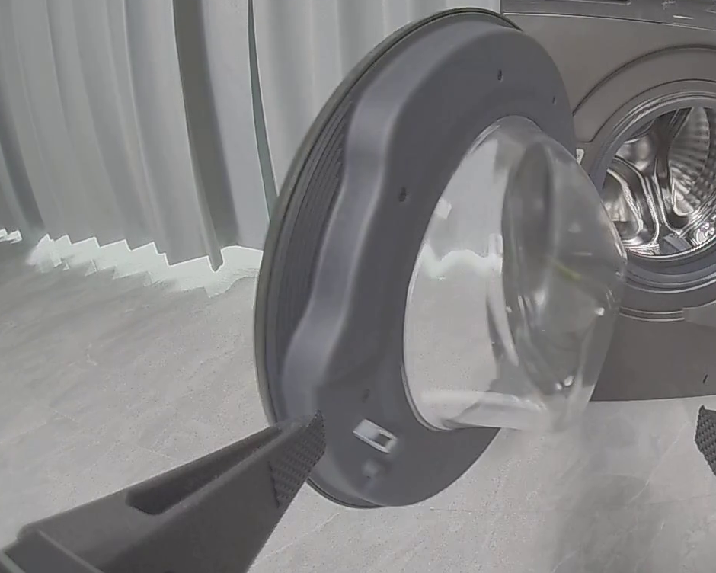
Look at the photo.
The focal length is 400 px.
What is the Euclidean distance between the spot at pixel [394, 220] and the spot at pixel [353, 174]? Report lengths in m. Leave out the unit. -> 0.034
Could you estimate how far the spot at pixel [666, 104] is from the camera? Report lengths in m. Leave out the unit. -> 0.375
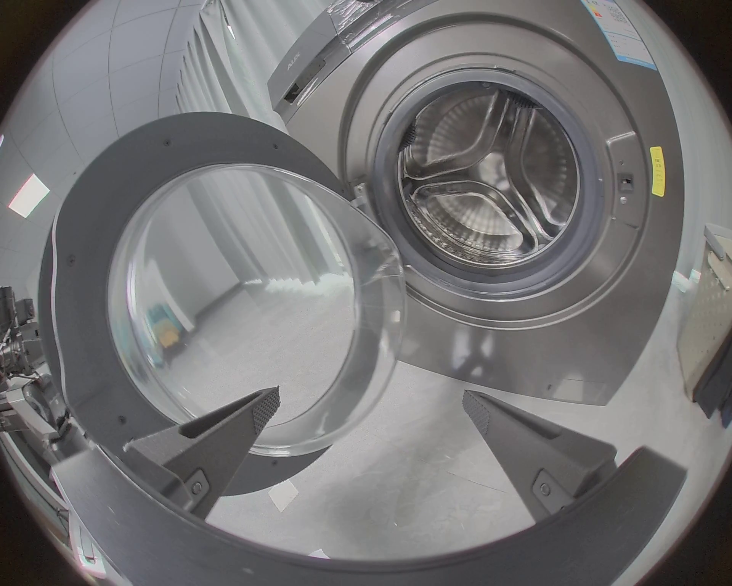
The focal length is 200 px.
What is the Euclidean distance between the spot at pixel [504, 294] and the spot at pixel [492, 291]? Report lengths in m. Leave out the unit. -> 0.019
Could you estimate how far the spot at pixel [503, 386] is from the camera? Report lengths in m. Leave out the unit. -> 0.385
